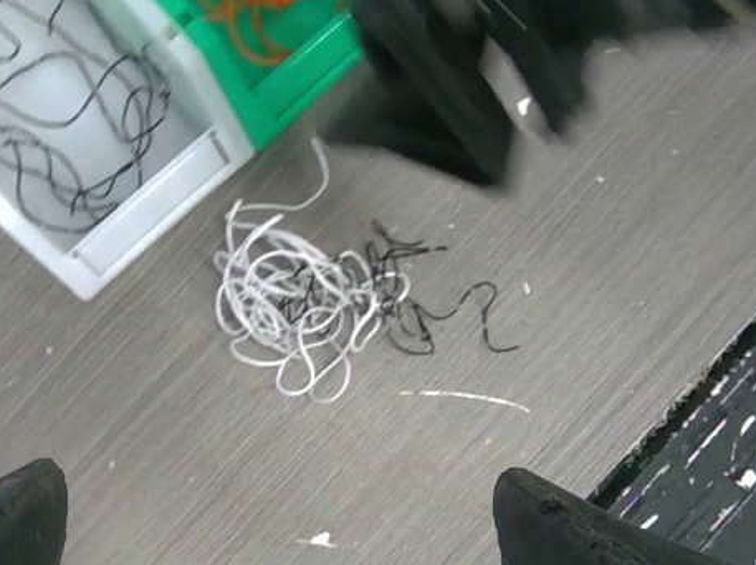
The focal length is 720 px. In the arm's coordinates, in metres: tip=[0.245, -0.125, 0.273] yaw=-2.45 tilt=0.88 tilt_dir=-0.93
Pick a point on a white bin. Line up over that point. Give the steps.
White bin: pixel (199, 151)
Going straight down, the gripper lands at: (254, 419)
Offset right in the picture ≈ -0.029 m
Offset up in the picture ≈ 0.137 m
Picture right, in the arm's axes = (cos(yaw), sin(yaw)) = (cos(-2.45), sin(-2.45)) = (-0.770, -0.638)
Picture up, in the arm's axes = (-sin(yaw), cos(yaw)) = (0.638, -0.770)
Move = offset right * picture right + offset up * picture up = -0.029 * (-0.770, -0.638) + 0.137 * (0.638, -0.770) = (0.110, -0.087) m
New position = tip + move = (0.245, -0.125) + (0.110, -0.087) = (0.355, -0.212) m
Distance to move = sqrt(0.110^2 + (-0.087)^2) = 0.140 m
Lined up to begin with (within 0.02 m)? 0.140 >= 0.02, so no
